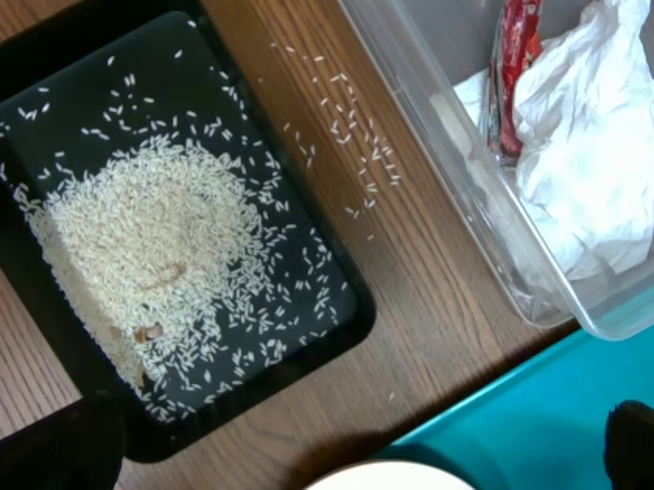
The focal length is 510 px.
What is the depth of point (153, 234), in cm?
34.4
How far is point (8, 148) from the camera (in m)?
0.336
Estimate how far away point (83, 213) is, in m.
0.340
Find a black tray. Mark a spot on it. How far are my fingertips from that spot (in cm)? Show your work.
Where the fingertips would meet: at (363, 422), depth ≈ 9.5 cm
Black tray: at (142, 17), depth ≈ 34.0 cm
Forward = object depth - fingertip depth = 34.0 - 9.5 = 24.5 cm
Right of the fingertips ≈ -15.3 cm
Down from the fingertips ≈ -18.7 cm
Distance = sqrt(forward^2 + right^2 + down^2) = sqrt(24.5^2 + (-15.3)^2 + (-18.7)^2) = 34.4 cm
